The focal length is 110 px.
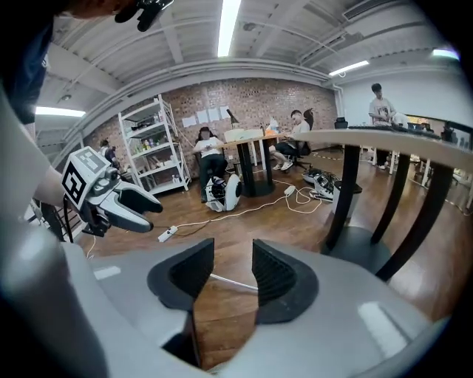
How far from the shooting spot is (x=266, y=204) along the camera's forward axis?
123.5cm

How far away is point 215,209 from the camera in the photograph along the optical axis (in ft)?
4.058

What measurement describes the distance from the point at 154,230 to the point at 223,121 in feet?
8.199

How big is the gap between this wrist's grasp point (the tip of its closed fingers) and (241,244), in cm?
80.4

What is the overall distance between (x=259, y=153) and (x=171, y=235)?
263.0 cm

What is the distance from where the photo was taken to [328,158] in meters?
2.335

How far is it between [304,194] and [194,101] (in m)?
2.810

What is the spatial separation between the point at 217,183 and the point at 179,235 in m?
0.672

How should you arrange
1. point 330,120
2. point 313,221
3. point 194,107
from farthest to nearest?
1. point 330,120
2. point 194,107
3. point 313,221

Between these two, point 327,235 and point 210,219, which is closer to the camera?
point 327,235

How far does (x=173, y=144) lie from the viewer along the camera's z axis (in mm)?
2075

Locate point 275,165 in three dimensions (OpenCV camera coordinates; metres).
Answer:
(0.942, -0.467, 2.514)

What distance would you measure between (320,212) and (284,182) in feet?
2.638

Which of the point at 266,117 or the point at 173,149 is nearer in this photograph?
the point at 173,149

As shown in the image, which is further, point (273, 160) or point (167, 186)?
point (273, 160)

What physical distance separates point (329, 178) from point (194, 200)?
1.862 meters

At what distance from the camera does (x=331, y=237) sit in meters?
0.545

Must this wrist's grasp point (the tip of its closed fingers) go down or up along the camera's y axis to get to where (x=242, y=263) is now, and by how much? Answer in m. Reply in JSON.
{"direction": "down", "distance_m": 0.460}

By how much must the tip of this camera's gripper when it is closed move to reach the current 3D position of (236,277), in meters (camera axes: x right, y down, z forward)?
(0.019, 0.504, 0.463)

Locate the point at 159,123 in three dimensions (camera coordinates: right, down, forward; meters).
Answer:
(-1.347, -1.107, 1.625)

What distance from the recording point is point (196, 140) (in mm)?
2312

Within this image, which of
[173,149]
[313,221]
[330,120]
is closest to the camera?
[313,221]

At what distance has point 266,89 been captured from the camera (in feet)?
7.551

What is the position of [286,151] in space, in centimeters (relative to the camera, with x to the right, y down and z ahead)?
(92.0, -62.2, 185.8)

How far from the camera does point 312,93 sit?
2521 mm

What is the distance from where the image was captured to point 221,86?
2095mm

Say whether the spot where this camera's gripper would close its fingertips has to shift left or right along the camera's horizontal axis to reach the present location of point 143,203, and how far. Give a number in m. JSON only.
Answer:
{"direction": "left", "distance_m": 0.193}
